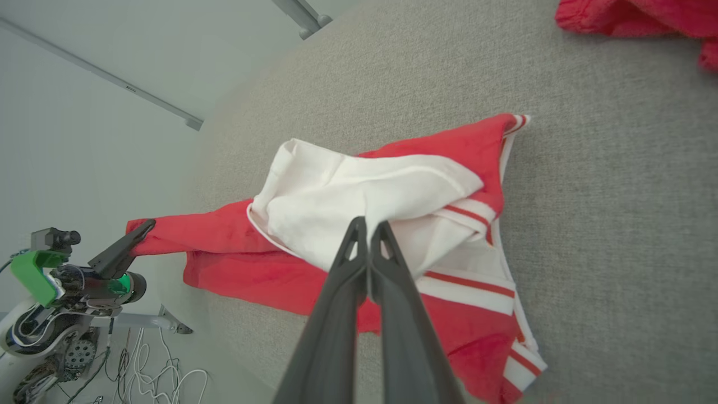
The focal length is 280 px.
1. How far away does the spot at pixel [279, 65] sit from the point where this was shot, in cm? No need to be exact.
43
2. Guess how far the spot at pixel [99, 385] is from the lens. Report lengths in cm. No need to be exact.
140
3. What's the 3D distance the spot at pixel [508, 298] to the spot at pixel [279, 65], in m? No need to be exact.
0.44
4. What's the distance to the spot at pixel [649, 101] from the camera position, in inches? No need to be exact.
5
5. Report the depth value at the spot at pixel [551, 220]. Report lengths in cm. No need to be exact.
14
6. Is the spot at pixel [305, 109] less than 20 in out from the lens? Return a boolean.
True
